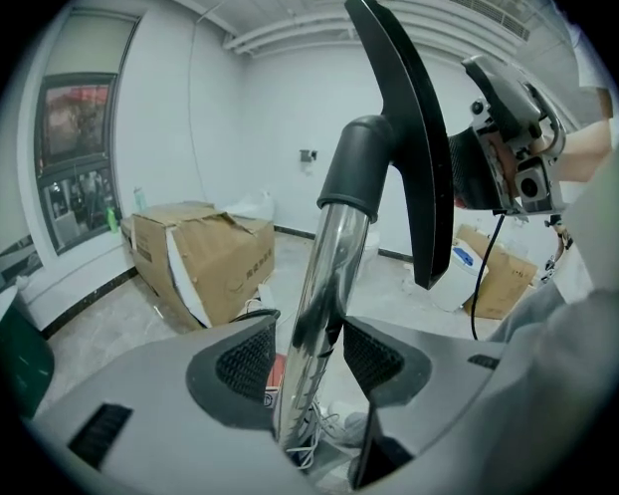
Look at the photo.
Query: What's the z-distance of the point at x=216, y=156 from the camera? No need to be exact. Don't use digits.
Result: one hundred forty-six centimetres
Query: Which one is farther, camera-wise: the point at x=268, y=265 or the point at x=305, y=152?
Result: the point at x=305, y=152
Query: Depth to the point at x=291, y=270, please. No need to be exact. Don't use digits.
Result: one hundred thirty-eight centimetres
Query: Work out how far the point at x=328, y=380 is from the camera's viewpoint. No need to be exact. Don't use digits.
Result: sixty centimetres
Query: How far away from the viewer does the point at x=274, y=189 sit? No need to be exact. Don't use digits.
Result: one hundred eighty-four centimetres
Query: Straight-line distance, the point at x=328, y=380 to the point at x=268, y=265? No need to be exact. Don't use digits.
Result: ninety-one centimetres
